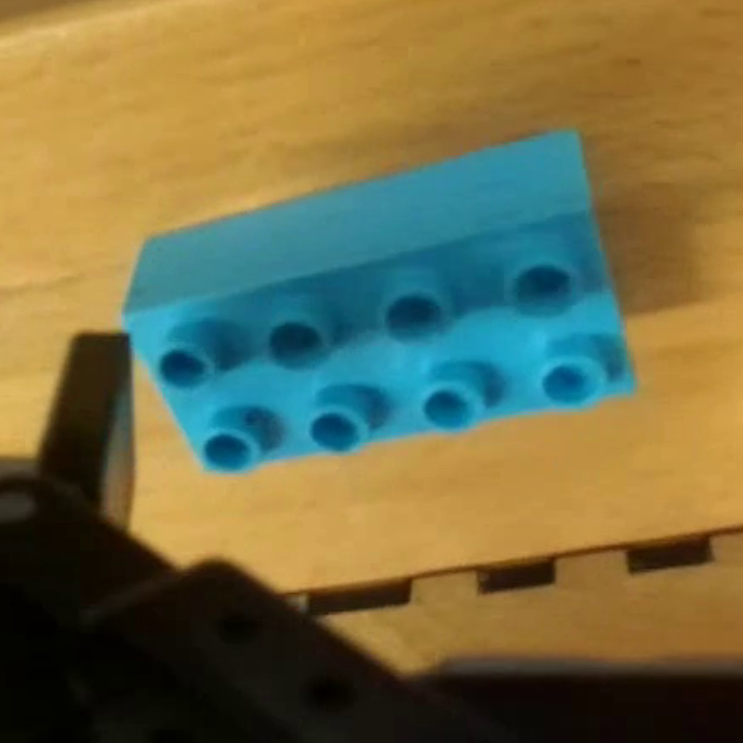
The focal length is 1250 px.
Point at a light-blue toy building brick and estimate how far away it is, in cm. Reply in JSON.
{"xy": [374, 292], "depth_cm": 16.4}
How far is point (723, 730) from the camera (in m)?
0.089
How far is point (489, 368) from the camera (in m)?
0.169
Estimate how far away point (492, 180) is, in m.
0.168
